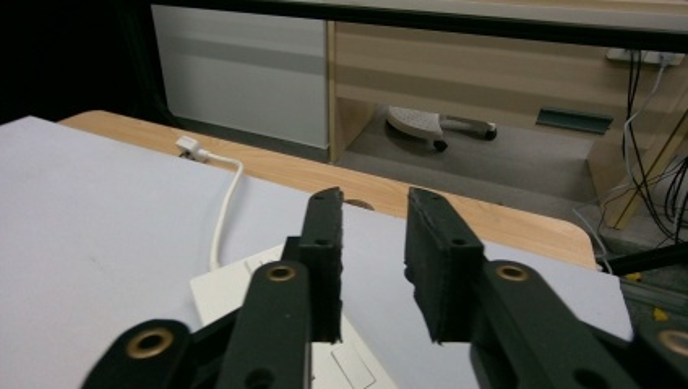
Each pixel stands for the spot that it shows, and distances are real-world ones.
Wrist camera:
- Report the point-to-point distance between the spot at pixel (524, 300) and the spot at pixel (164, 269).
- 12.2 in or so.
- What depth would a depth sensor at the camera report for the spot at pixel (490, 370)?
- Close to 2.7 in.
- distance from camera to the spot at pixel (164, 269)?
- That's 11.9 in.
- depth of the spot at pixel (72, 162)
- I'd say 17.6 in.
